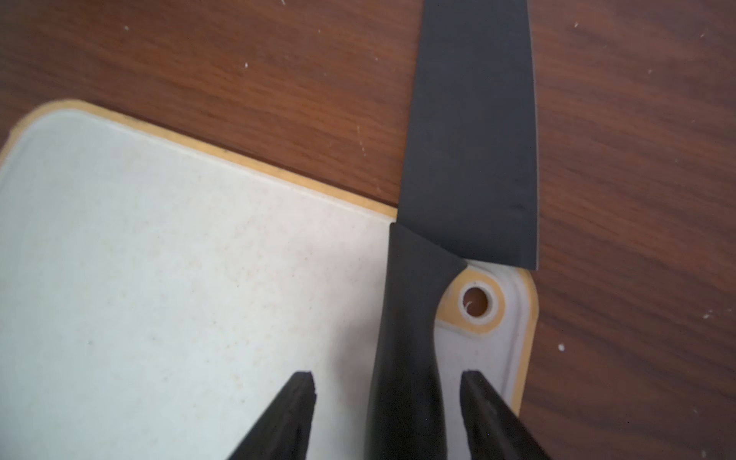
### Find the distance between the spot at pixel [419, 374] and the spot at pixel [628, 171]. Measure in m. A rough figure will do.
0.15 m

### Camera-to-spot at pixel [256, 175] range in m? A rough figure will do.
0.13 m

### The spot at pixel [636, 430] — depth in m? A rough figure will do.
0.11 m

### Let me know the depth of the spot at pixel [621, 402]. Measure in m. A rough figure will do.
0.12 m

